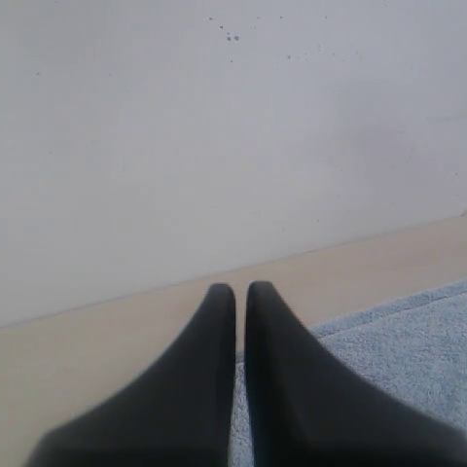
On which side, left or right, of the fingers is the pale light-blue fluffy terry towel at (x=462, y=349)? right
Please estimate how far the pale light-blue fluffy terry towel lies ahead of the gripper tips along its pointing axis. 27.1cm
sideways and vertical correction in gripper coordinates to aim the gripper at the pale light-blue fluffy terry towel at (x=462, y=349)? 20.3cm right, 20.3cm down
